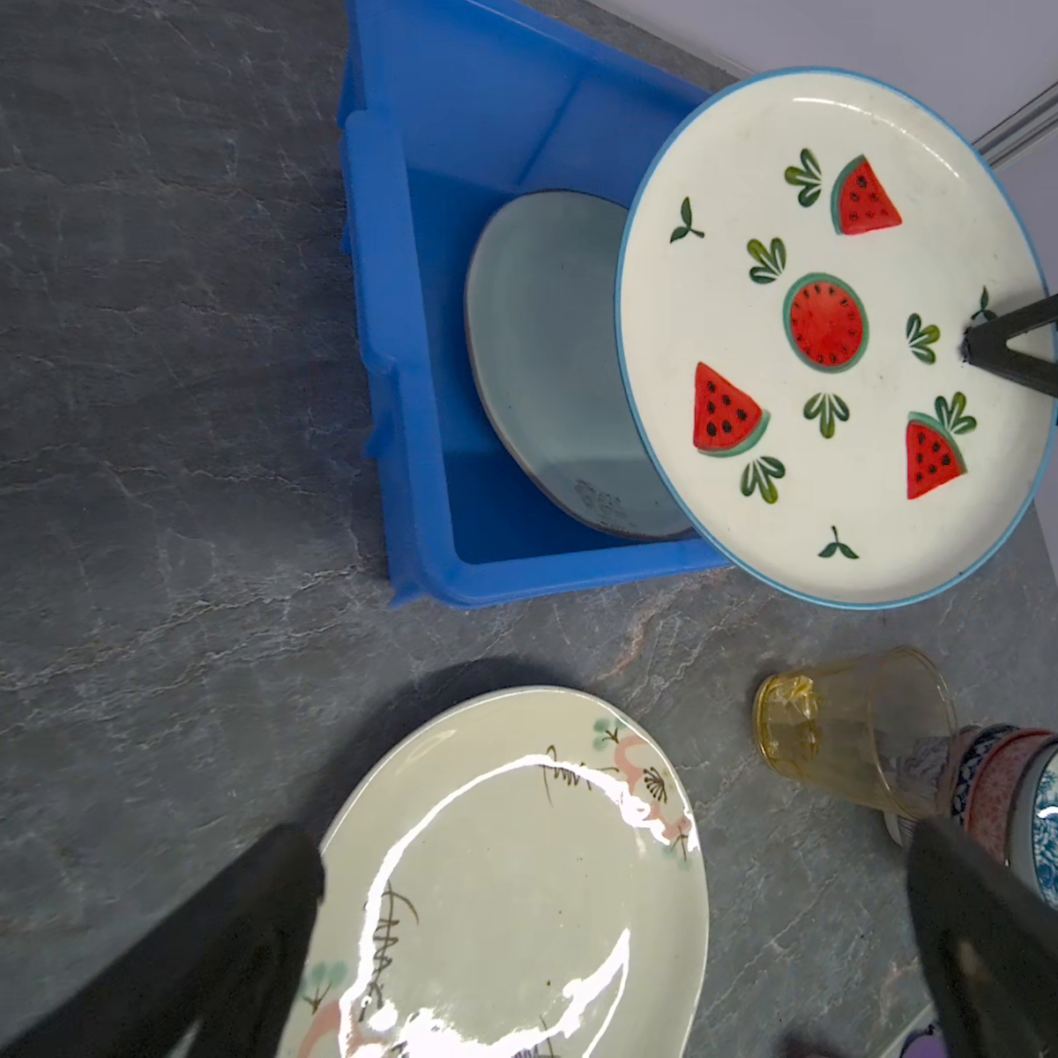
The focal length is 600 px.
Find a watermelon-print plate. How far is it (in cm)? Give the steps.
Position in the image: (823, 244)
Edge pixels: (811, 70), (856, 607)
Span in pixels = sqrt((856 - 811)^2 + (607 - 70)^2) = 539 px
Actual span ≈ 20.6 cm
Distance = focal length * actual span / span in pixels = 600 * 20.6 / 539 = 22.9 cm
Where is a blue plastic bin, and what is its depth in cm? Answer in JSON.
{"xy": [488, 108], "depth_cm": 30.1}
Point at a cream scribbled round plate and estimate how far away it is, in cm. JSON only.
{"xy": [511, 927], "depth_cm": 27.1}
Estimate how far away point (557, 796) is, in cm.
29.5
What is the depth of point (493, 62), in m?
0.280
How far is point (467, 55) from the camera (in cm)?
27.5
